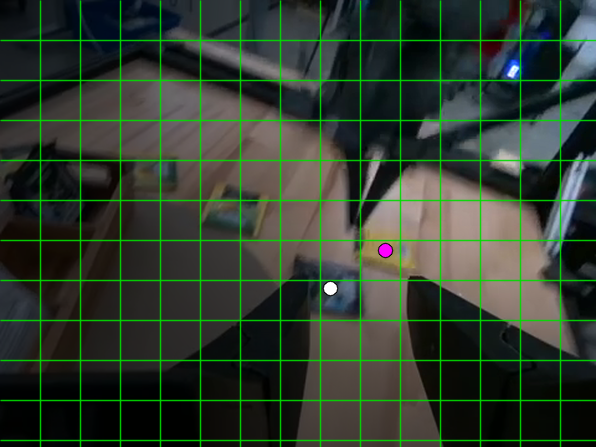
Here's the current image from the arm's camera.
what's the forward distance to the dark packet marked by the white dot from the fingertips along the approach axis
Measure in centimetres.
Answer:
27.6
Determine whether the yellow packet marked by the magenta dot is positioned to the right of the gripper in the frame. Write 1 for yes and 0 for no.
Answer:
1
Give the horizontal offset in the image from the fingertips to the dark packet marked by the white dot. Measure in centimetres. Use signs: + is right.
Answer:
-0.4
